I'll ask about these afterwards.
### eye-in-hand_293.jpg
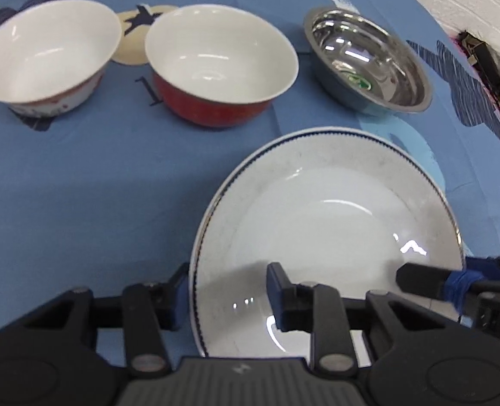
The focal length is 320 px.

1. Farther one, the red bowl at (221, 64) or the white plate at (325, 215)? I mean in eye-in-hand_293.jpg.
the red bowl
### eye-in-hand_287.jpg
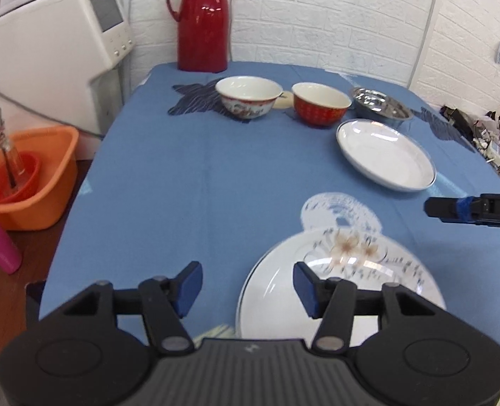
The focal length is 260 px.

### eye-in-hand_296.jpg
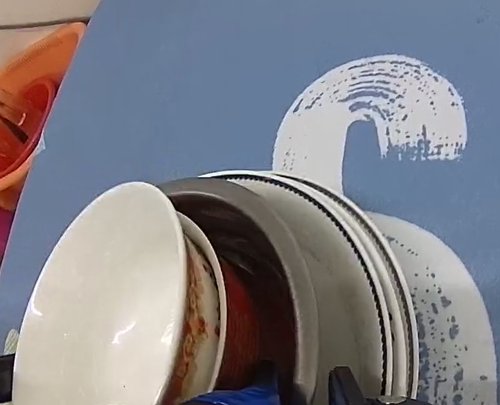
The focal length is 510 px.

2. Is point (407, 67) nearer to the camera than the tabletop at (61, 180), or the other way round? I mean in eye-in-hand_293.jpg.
the tabletop at (61, 180)
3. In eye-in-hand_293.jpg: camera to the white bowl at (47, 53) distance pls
7.9 inches
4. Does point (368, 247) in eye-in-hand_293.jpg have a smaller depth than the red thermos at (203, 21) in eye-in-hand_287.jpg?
yes
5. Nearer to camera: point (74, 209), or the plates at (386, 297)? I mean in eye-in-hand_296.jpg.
the plates at (386, 297)
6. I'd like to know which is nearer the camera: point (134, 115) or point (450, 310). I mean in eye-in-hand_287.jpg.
point (450, 310)
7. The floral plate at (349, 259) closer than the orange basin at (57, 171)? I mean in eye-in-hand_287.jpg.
yes
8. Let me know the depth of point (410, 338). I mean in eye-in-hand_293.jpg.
2.6 inches
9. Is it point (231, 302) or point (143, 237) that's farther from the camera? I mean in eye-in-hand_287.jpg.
point (143, 237)
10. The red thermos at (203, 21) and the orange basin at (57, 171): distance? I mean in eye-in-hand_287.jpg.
18.4 inches
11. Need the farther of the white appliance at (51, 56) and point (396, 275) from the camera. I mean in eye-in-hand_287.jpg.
the white appliance at (51, 56)
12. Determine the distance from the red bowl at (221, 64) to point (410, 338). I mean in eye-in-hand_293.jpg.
9.4 inches
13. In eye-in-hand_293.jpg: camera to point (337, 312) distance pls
3.3 inches
